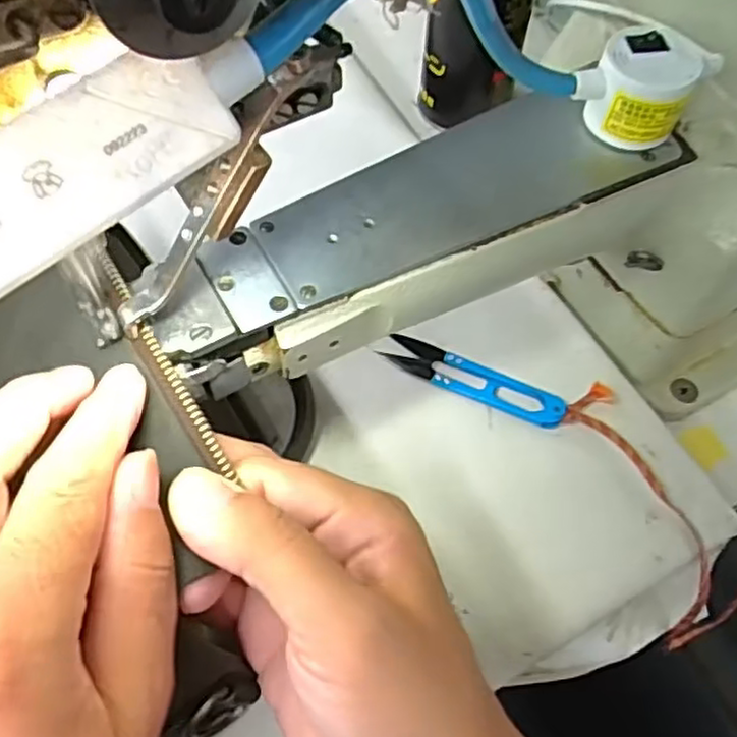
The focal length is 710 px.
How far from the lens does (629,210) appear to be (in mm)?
286

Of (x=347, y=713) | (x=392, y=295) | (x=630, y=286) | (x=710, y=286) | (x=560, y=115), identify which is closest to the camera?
(x=347, y=713)

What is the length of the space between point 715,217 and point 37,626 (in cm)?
28.0

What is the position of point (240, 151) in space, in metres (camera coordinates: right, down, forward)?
(-0.036, -0.061, 0.201)

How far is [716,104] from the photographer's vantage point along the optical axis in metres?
0.290

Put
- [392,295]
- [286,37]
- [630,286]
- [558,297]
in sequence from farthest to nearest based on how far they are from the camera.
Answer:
1. [558,297]
2. [630,286]
3. [392,295]
4. [286,37]

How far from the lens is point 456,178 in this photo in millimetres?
273

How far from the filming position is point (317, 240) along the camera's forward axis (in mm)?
258

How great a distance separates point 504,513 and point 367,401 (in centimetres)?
9.1

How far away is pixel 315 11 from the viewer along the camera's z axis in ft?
0.481

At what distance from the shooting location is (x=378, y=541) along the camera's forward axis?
0.718 ft

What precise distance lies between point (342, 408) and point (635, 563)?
0.162 meters

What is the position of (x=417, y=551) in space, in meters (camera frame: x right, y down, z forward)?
(0.015, 0.057, 0.222)

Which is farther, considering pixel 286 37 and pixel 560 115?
pixel 560 115

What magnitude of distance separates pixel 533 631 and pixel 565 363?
14.1 centimetres

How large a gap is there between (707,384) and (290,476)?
0.279 m

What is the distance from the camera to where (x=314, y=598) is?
0.188 meters

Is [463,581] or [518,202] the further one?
[463,581]

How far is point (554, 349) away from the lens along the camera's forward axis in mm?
392

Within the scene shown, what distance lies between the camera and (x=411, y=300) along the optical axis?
0.872 ft

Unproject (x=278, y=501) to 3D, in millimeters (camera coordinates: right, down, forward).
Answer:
(-28, 41, 218)

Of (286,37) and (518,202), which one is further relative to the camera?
(518,202)

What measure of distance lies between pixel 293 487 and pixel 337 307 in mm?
67
